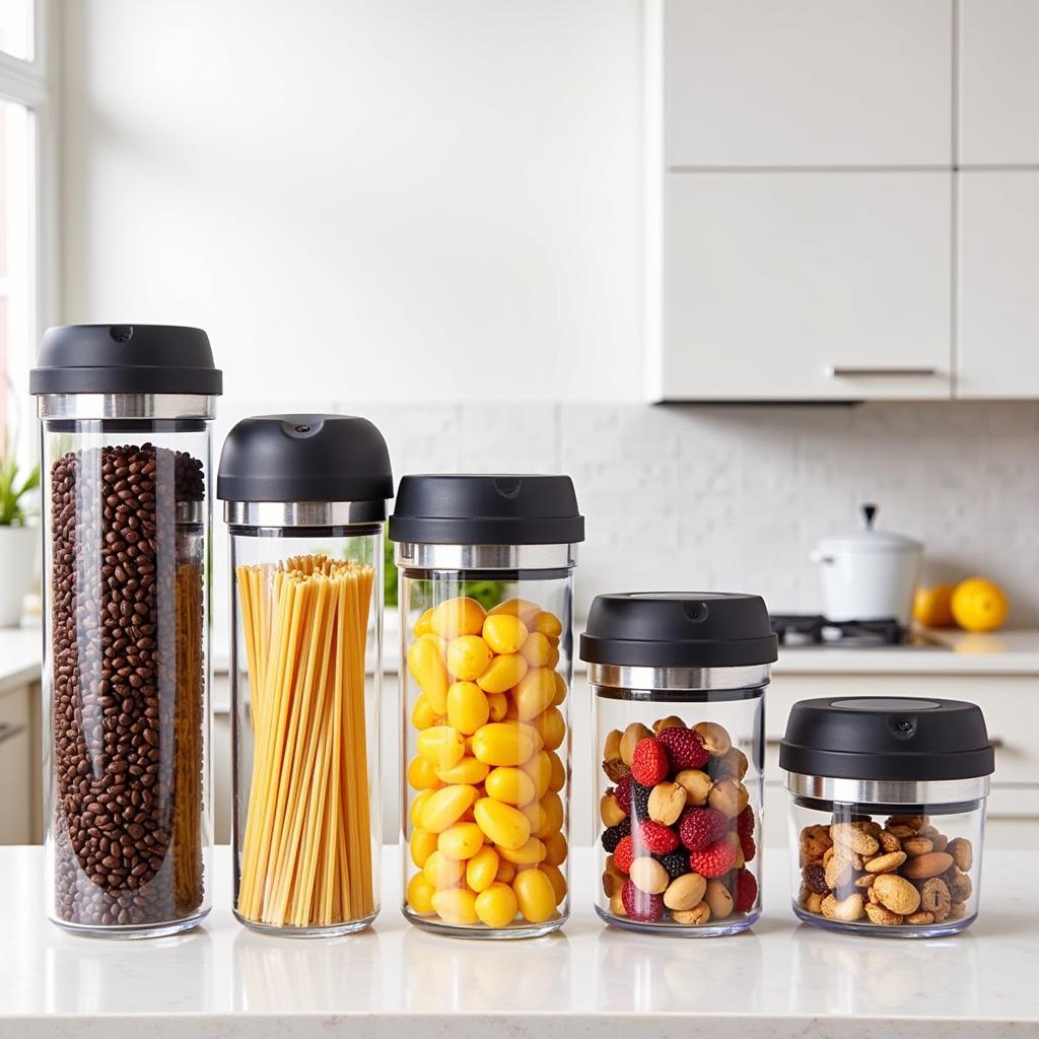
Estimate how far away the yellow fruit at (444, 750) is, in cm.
89.6
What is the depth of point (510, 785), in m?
0.889
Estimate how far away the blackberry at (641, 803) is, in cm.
91.2
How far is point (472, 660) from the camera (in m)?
0.893
